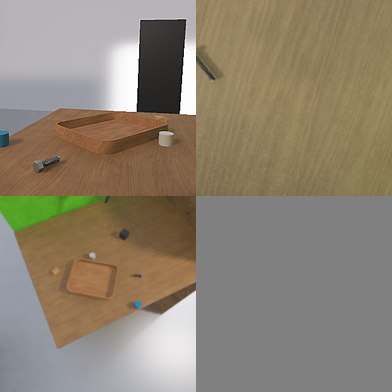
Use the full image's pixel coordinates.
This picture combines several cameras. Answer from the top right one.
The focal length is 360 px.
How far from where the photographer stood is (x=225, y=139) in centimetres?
22.6

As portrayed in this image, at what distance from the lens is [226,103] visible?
0.222 meters

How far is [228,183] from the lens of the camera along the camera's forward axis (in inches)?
9.06

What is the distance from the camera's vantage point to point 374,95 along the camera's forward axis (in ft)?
0.689

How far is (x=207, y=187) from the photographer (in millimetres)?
232
